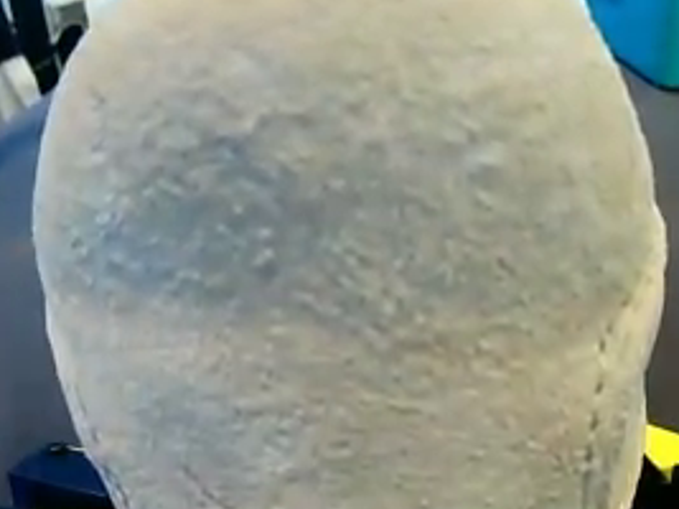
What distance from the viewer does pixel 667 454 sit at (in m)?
0.078

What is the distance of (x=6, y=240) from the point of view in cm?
27.3

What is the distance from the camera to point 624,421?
0.052m

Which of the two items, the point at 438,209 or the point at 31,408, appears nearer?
the point at 438,209

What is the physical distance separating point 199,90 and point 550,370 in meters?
0.043

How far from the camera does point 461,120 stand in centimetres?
4.5

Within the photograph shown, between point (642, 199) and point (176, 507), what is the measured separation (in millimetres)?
61

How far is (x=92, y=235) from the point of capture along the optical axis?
52mm

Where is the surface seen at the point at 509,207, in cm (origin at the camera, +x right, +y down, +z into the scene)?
(1.5, -0.4, 4.6)

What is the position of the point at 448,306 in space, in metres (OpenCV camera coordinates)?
(0.010, 0.005, 0.047)

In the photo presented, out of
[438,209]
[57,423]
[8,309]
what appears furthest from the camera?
[8,309]

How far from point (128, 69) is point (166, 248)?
0.018 meters

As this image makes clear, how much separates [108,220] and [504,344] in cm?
4.1

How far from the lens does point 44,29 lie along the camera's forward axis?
98.58 inches

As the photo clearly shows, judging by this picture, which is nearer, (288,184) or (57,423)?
(288,184)

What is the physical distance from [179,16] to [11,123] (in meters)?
0.619

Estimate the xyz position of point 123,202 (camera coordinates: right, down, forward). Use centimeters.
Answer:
(-2.2, -0.5, 5.0)

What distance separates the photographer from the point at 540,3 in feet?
0.148

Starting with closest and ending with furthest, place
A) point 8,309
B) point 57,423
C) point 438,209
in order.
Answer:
point 438,209 → point 57,423 → point 8,309

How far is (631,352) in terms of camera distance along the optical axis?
51 mm

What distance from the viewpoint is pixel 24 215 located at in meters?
0.298

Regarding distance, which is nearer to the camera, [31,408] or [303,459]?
[303,459]
